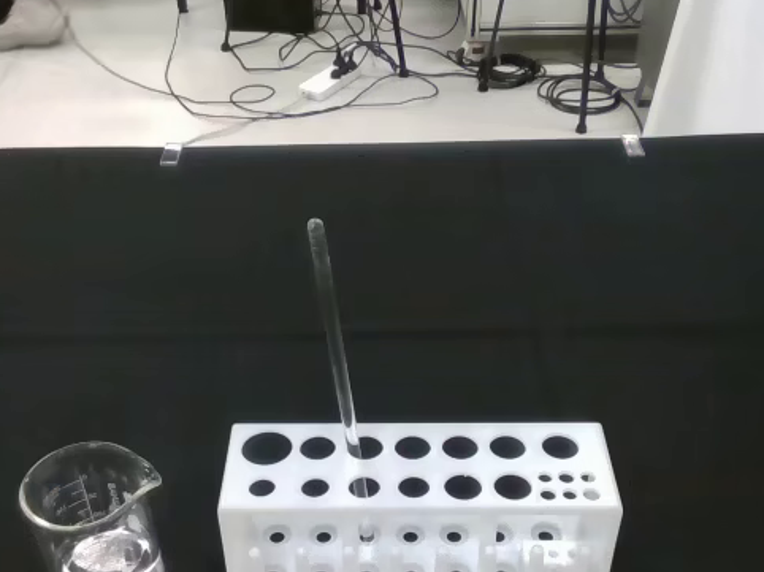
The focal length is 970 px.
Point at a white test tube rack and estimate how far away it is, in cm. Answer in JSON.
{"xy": [417, 545], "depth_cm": 55.9}
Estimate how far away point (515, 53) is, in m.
2.964
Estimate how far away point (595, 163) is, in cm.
102.1
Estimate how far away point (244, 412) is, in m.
0.732
